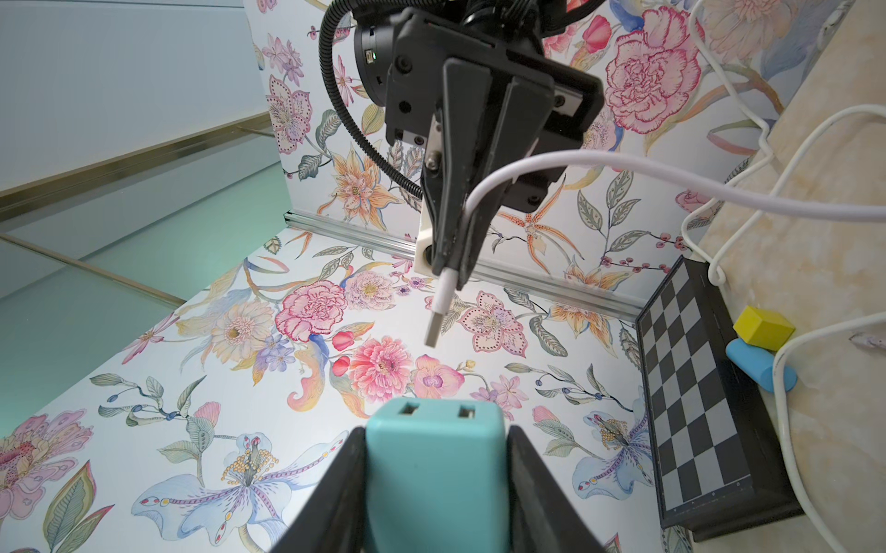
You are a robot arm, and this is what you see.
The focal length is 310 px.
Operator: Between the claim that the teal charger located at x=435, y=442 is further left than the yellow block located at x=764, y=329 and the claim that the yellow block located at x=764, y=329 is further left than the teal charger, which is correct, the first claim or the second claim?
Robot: The first claim.
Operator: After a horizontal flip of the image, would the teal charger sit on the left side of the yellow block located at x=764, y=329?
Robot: No.
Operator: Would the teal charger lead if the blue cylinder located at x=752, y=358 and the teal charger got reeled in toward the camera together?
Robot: Yes.
